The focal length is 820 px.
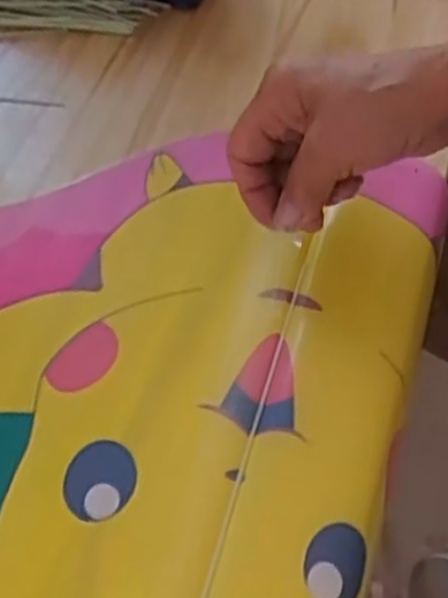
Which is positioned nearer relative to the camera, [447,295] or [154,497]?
[154,497]

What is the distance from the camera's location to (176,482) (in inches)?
15.90

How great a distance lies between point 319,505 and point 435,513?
533 millimetres

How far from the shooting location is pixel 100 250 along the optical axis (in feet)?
1.537

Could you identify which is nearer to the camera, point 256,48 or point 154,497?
point 154,497

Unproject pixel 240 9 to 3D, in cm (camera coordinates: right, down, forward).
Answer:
(1.1, -20.2, 55.9)

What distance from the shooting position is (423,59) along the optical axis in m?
0.355

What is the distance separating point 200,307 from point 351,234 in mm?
93

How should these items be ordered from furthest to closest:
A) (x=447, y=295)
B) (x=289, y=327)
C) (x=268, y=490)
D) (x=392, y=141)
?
(x=447, y=295)
(x=289, y=327)
(x=268, y=490)
(x=392, y=141)

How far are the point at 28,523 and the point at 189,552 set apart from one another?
0.250 ft

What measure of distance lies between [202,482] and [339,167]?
0.535 feet

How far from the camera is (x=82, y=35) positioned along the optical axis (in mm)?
546

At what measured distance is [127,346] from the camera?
0.440 meters

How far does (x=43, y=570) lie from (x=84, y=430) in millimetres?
66

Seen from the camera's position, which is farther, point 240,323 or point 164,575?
point 240,323

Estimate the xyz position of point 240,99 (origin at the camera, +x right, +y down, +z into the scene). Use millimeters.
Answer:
(10, -130, 529)

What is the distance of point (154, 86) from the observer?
1.733ft

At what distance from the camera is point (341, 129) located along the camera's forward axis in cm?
36.4

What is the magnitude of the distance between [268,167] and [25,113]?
18.1 cm

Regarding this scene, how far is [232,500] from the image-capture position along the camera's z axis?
39.8 centimetres

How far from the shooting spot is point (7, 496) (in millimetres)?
406

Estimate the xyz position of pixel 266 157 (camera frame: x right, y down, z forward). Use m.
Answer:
(0.021, -0.072, 0.410)

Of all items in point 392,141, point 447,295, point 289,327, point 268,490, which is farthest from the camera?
point 447,295
